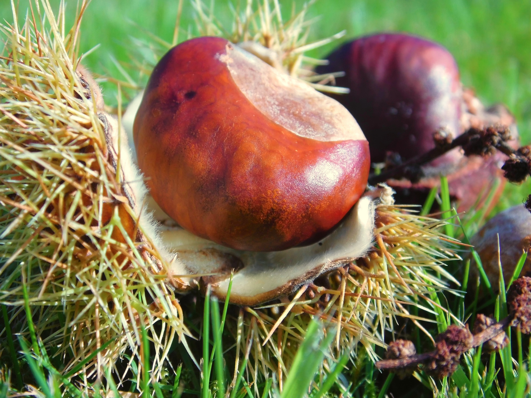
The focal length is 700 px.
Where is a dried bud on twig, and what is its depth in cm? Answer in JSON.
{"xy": [449, 351], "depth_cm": 8.6}
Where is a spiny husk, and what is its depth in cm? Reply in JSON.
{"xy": [357, 295], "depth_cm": 9.1}
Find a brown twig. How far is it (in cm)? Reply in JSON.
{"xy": [446, 145], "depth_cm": 10.5}
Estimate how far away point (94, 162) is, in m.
0.09
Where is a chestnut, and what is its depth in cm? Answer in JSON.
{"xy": [246, 148], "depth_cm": 9.0}
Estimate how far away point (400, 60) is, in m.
0.12
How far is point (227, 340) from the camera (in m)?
0.10
